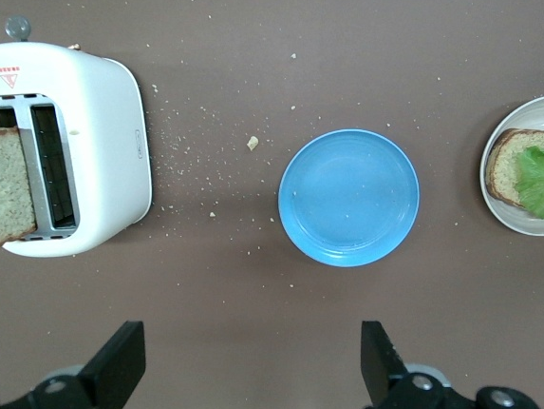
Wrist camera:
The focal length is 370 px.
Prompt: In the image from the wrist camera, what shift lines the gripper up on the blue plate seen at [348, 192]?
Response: Shift 11cm right and 3cm up.

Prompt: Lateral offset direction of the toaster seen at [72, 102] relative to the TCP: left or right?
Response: Left, I think.

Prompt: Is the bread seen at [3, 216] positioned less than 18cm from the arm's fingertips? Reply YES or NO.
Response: NO

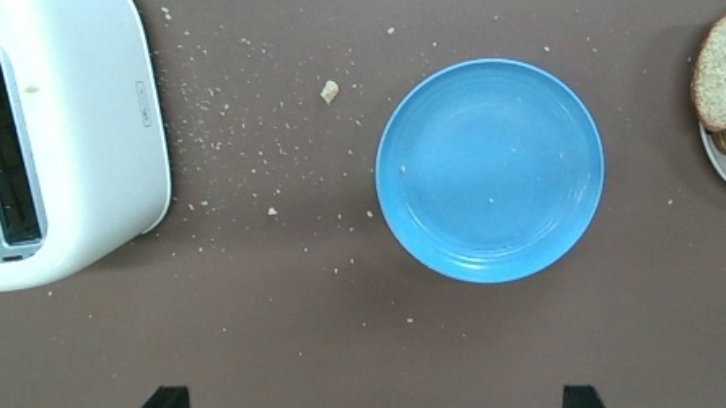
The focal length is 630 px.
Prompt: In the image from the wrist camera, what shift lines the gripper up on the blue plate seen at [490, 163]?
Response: Shift 7cm right and 3cm up.

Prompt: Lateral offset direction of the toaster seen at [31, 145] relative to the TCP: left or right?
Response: Left, I think.

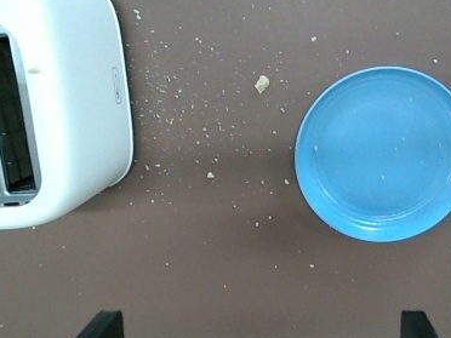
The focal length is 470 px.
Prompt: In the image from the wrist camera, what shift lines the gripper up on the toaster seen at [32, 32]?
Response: Shift 19cm left and 13cm up.

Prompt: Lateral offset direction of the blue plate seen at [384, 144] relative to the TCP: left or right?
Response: Right, I think.

